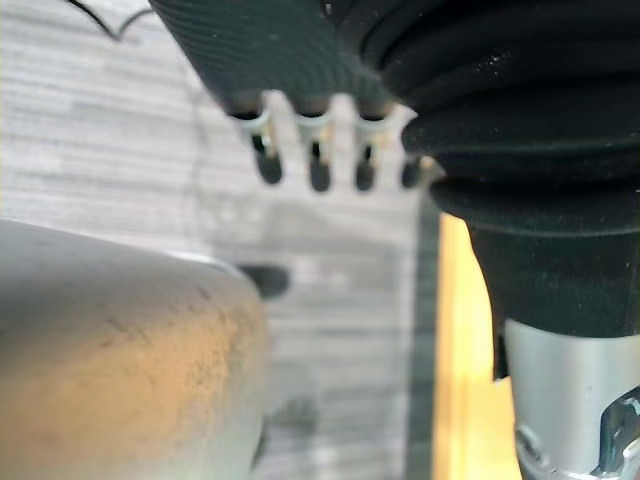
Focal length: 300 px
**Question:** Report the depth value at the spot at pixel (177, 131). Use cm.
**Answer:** 51.8 cm

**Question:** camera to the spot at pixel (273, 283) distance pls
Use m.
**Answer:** 0.550 m

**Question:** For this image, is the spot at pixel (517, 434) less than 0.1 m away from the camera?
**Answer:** no

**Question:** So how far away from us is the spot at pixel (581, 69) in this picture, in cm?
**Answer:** 6.8 cm

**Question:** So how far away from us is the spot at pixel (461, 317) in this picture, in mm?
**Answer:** 459 mm

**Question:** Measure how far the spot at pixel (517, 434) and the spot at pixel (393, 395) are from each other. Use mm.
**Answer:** 508 mm

